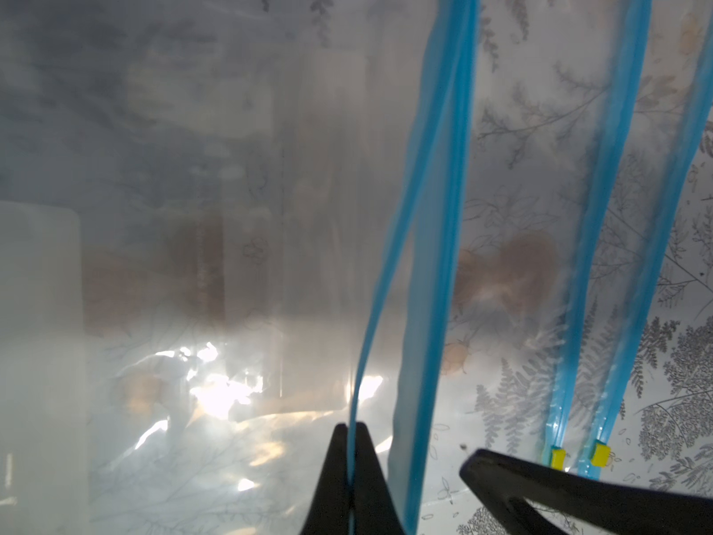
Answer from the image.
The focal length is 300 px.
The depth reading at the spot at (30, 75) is 8.7 centimetres.
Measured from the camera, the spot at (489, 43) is 12.8 centimetres away.
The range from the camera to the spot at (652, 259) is 18.5 centimetres.
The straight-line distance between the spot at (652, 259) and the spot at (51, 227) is 29.1 centimetres.
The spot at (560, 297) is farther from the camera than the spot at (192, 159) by 6.6 centimetres.
